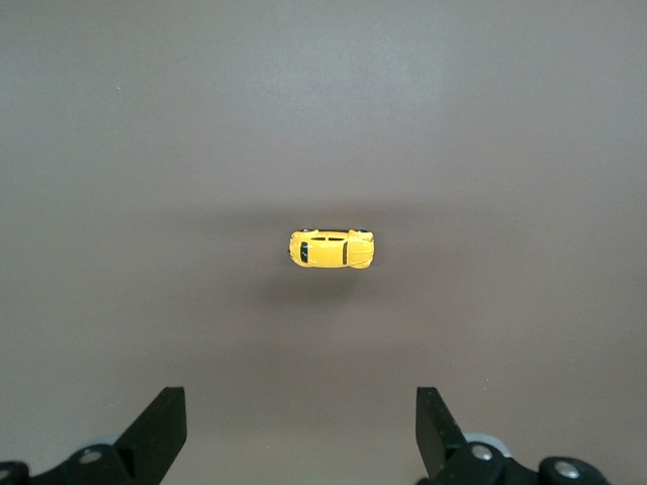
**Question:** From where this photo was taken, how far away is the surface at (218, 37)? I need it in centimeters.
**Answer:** approximately 44.3 centimeters

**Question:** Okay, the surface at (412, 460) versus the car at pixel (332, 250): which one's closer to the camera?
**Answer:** the car at pixel (332, 250)

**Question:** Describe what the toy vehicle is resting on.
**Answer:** a plain grey surface

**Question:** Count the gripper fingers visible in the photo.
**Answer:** two

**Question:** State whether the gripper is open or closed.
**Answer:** open

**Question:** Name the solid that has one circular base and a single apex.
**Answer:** a cone

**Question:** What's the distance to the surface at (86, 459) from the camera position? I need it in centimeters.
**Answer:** approximately 10.2 centimeters

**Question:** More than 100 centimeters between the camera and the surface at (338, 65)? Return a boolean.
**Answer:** false

